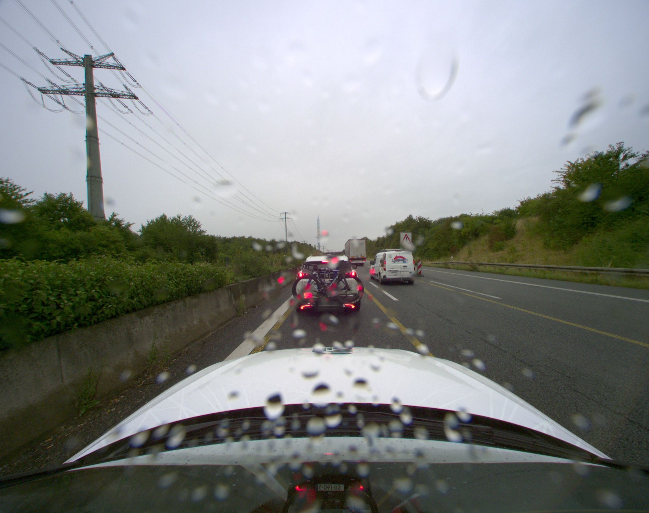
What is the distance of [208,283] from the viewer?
5.26 metres

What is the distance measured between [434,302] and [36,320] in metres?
8.20

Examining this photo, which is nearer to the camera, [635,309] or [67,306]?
[67,306]

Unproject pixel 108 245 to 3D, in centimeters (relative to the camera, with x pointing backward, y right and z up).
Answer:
(-2534, -2304, 100)

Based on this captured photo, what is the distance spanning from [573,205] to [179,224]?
4956 centimetres

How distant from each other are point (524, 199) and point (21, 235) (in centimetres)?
5859

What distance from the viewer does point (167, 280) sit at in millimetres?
3860

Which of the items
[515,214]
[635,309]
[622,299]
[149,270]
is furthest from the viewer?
[515,214]

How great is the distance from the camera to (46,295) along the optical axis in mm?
2364

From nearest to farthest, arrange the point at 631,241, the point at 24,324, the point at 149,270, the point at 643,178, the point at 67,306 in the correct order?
the point at 24,324 < the point at 67,306 < the point at 149,270 < the point at 631,241 < the point at 643,178

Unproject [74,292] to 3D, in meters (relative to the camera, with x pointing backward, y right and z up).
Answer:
(-2.63, -2.76, -0.40)

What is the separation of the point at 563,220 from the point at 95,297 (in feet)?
91.5

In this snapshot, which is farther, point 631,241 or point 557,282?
point 631,241

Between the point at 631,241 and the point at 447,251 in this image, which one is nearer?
the point at 631,241

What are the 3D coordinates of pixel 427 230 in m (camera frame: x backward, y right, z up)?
(-55.48, 22.40, 5.66)

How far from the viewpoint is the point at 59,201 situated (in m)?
29.7

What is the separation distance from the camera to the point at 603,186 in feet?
60.3

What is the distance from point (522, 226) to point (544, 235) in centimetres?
613

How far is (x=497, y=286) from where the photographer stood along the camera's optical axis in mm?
11412

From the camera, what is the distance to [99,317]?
9.15 ft

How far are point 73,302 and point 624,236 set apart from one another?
23.0 m

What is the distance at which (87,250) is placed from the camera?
80.3ft

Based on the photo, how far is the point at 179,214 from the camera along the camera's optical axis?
1551 inches
